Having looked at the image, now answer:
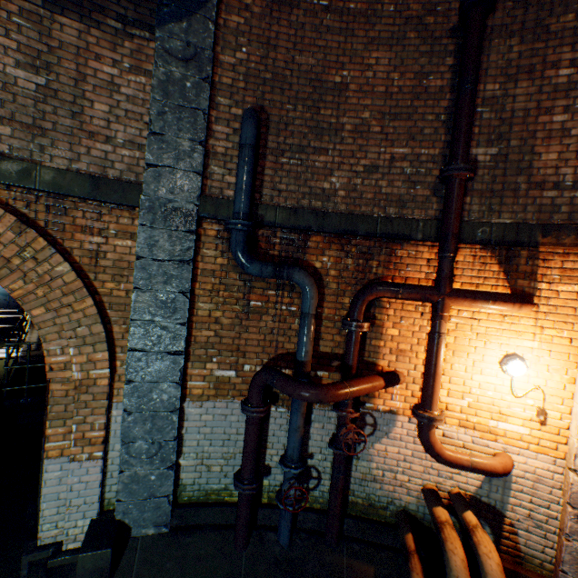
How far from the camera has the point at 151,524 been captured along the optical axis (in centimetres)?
379

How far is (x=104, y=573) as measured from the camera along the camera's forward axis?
328cm

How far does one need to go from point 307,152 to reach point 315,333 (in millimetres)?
2561

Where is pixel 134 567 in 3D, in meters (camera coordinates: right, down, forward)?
(-1.86, 3.36, 3.51)

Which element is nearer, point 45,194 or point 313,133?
point 45,194

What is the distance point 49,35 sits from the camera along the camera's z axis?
324 cm

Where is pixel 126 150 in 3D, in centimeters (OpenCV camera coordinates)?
(-202, -173, 361)

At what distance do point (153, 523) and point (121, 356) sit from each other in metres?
2.23

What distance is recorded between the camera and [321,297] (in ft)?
13.6

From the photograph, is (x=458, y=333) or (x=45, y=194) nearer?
(x=45, y=194)

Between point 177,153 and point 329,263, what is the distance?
2419 mm

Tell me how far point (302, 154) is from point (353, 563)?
5518 mm

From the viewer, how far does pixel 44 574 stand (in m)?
3.33

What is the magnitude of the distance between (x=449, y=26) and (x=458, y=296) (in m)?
3.62

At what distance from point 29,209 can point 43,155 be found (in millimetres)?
630

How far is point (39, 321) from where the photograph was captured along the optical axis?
134 inches

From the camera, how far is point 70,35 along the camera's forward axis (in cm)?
332

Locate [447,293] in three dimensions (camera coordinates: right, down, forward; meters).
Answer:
(1.92, 0.06, 3.54)

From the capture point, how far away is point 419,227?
3.88m

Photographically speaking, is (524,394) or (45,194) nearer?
(45,194)

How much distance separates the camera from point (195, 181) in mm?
3694
